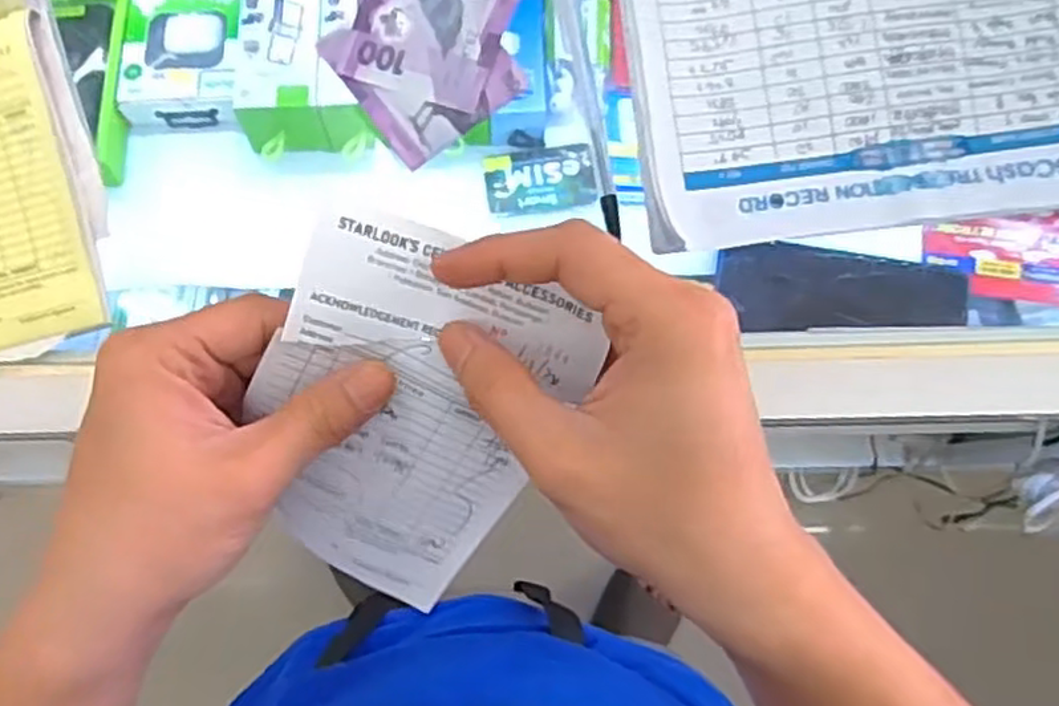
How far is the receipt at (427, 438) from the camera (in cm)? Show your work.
Edge pixels: (453, 240), (307, 551)
Actual span ≈ 12.6 cm
Span in pixels = √((453 - 307)² + (551 - 240)²) = 344 px
Focal length ≈ 860 px
Distance = focal length × actual span / span in pixels = 860 × 12.6 / 344 = 31.5 cm
